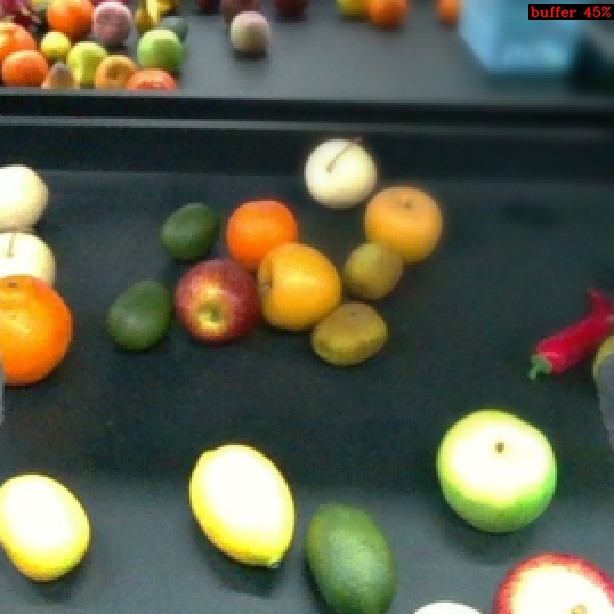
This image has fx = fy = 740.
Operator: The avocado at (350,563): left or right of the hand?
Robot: Right
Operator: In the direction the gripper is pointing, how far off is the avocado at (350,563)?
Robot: Approx. 0.223 m
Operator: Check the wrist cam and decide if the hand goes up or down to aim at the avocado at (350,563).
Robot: Down
